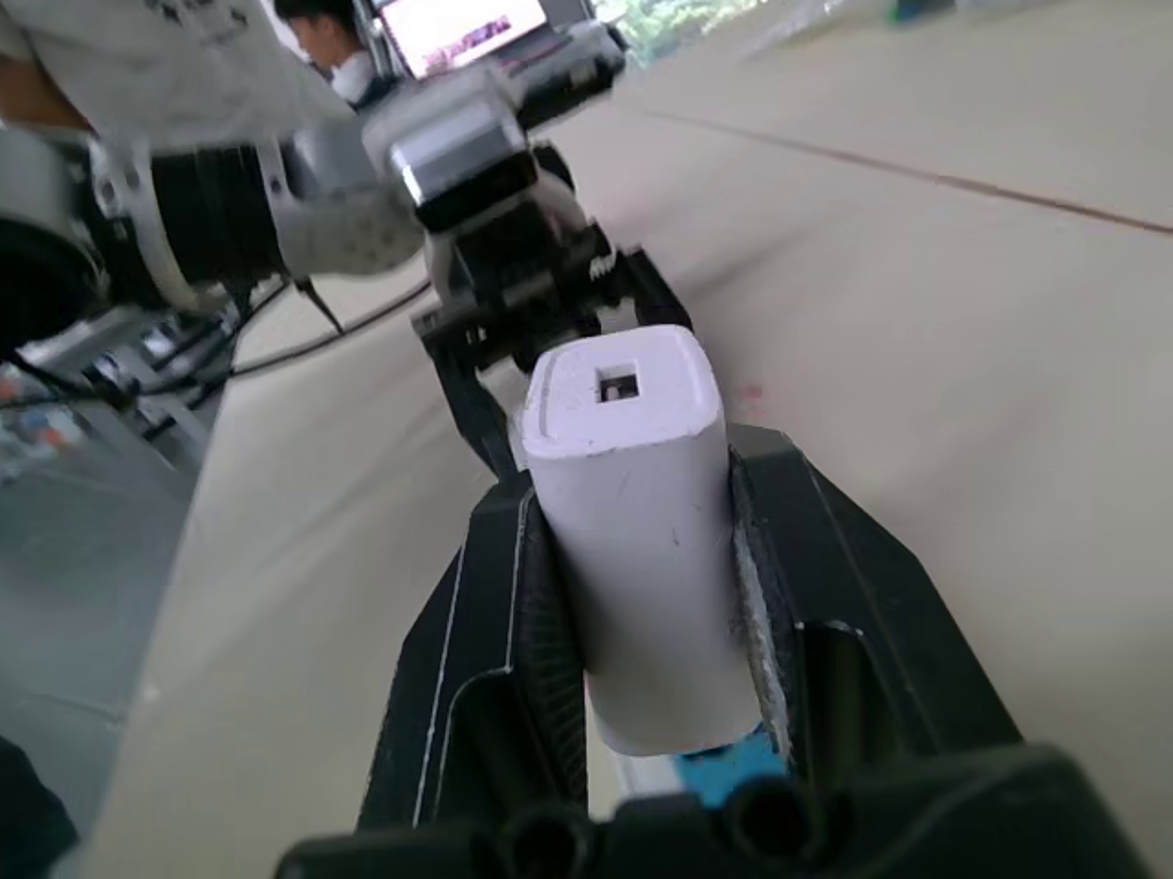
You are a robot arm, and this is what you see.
1. How wide is the white charger, so I know how far to open the claw in meters? Answer in a sentence.
I'd put it at 0.019 m.
2. Determine the length of the white charger. (in meters) Answer in a sentence.
It's about 0.054 m long.
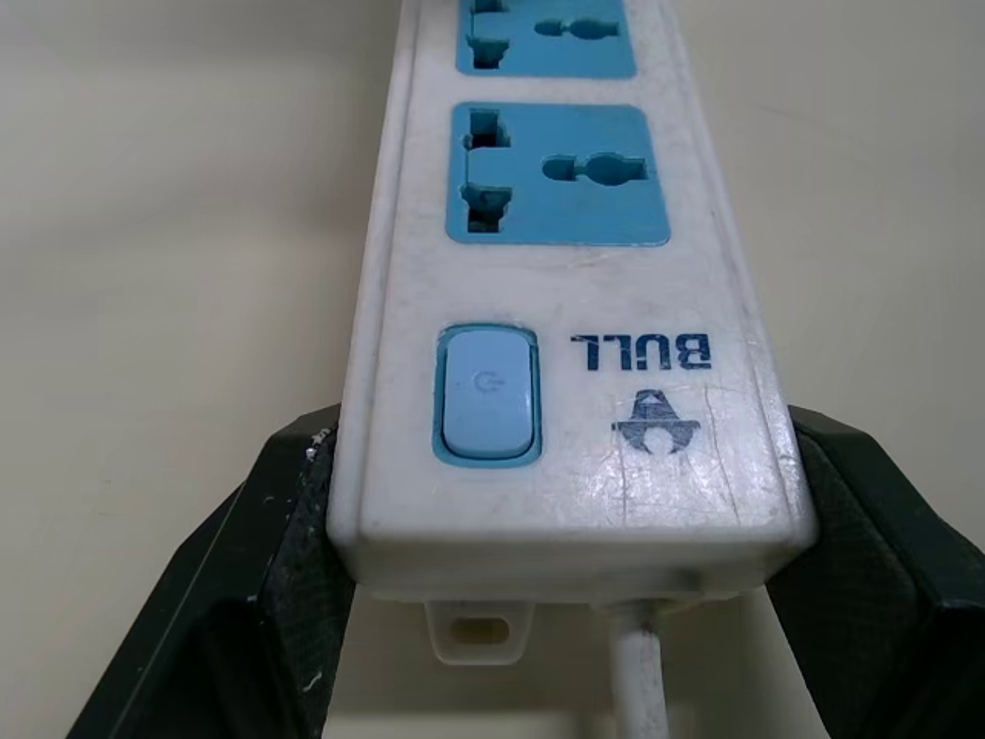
3. How wide is the pale blue switch, so I know how far to open the claw in meters? Answer in a sentence.
I'd put it at 0.011 m.
